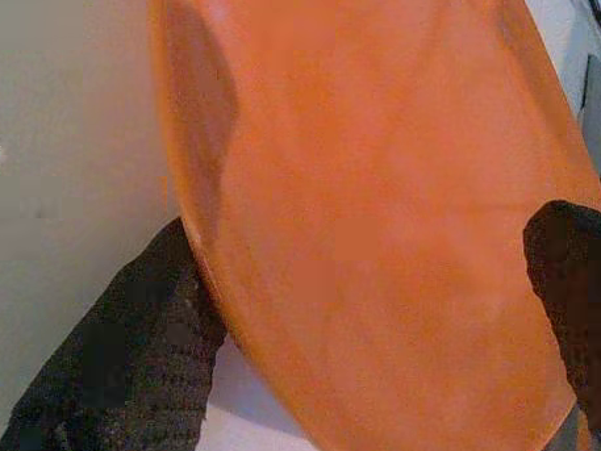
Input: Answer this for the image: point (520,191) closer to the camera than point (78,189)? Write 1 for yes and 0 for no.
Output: 0
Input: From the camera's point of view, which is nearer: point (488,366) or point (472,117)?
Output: Point (488,366) is in front.
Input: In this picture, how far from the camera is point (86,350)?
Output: 6.7 centimeters or so.
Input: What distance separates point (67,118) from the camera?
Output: 9.6 centimeters from the camera.
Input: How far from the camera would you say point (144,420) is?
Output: 6.7 centimeters from the camera.
